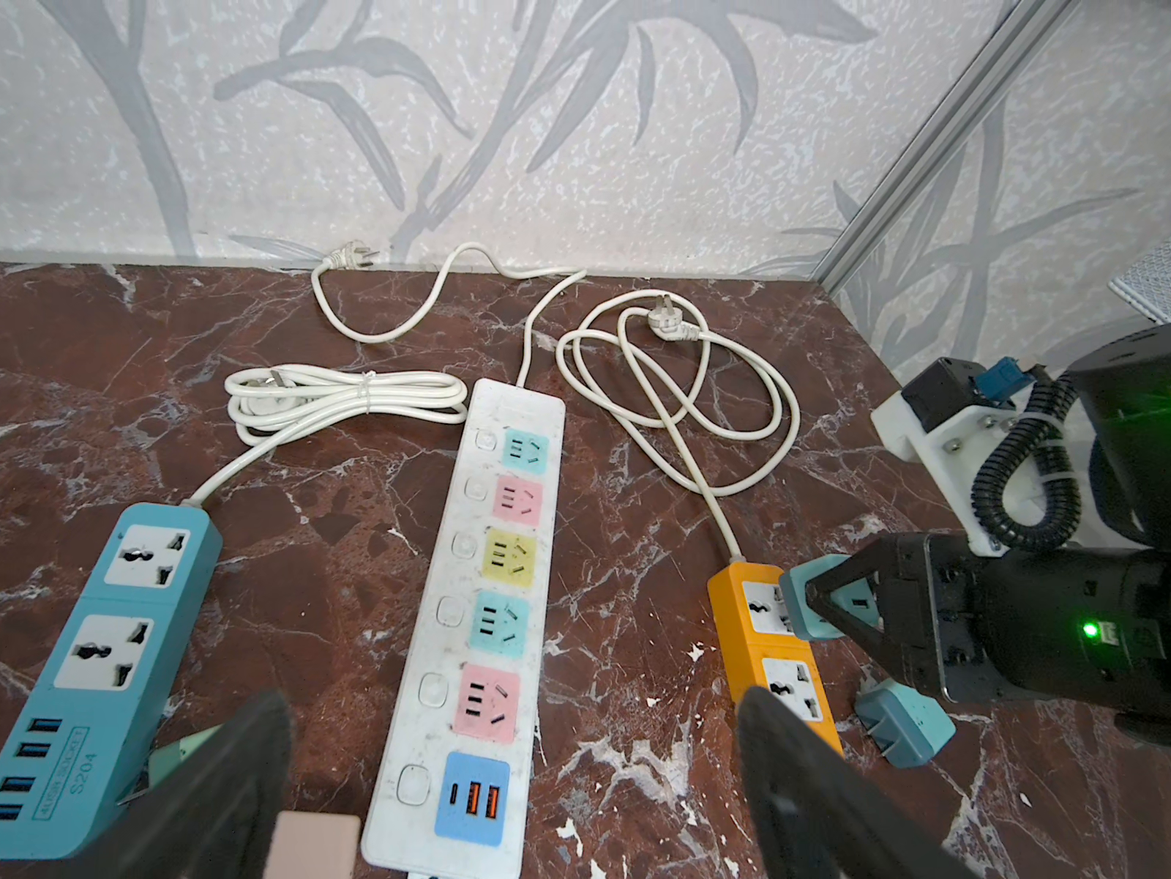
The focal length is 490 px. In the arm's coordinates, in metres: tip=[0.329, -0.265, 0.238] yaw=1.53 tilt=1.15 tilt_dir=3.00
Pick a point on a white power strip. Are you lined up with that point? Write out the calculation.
White power strip: at (445, 825)
Going straight down, the gripper lands at: (419, 808)
Error right in the image ≈ 0.014 m
Error up in the image ≈ -0.006 m
Image right, in the arm's axes = (cos(yaw), sin(yaw)) = (cos(1.53), sin(1.53)) = (0.041, 0.999)
Image up, in the arm's axes = (-sin(yaw), cos(yaw)) = (-0.999, 0.041)
Move = error right × image right + error up × image up = 0.014 × (0.041, 0.999) + (-0.006) × (-0.999, 0.041) = (0.007, 0.014) m
Target = tip + move = (0.329, -0.265) + (0.007, 0.014) = (0.336, -0.251) m
Length of the move = √(0.007² + 0.014²) = 0.016 m
Lined up (within 0.02 m)? 0.016 < 0.02, so yes
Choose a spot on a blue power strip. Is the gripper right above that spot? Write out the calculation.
Blue power strip: at (69, 764)
Going straight down, the gripper lands at: (419, 808)
Error right in the image ≈ -0.162 m
Error up in the image ≈ 0.014 m
Image right, in the arm's axes = (cos(yaw), sin(yaw)) = (cos(1.53), sin(1.53)) = (0.041, 0.999)
Image up, in the arm's axes = (-sin(yaw), cos(yaw)) = (-0.999, 0.041)
Move = error right × image right + error up × image up = -0.162 × (0.041, 0.999) + 0.014 × (-0.999, 0.041) = (-0.021, -0.161) m
Target = tip + move = (0.329, -0.265) + (-0.021, -0.161) = (0.308, -0.426) m
Length of the move = √((-0.021)² + (-0.161)²) = 0.162 m
Lined up (within 0.02 m)? 0.162 ≥ 0.02, so no
